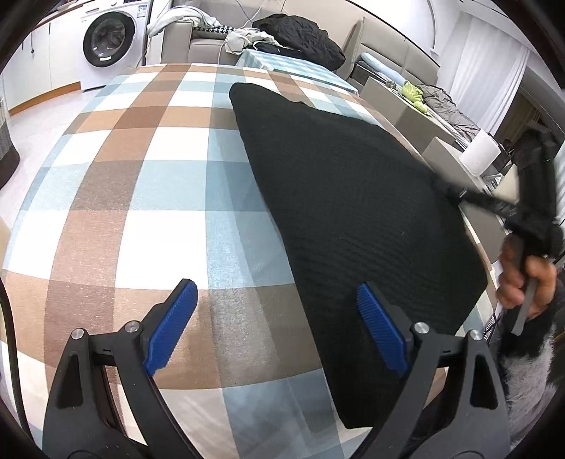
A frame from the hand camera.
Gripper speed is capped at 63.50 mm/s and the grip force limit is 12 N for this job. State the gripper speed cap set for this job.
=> The gripper speed is capped at 63.50 mm/s.
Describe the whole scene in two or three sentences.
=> A dark piece of fabric lies on a table with a checked brown, white and blue covering, hanging partly over the edge. Gripper fingers with blue pads reach in from the bottom, and a hand holds another dark device at the right. Behind the table are seats with clothes and other fabrics on them, and a white washing machine stands in the back left.
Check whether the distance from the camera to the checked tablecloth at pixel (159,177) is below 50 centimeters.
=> Yep
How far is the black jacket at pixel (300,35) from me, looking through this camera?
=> 140.4 centimeters
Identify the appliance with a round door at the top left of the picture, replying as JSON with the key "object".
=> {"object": "washing machine"}
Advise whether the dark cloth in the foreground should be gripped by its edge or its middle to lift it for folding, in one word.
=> Edge
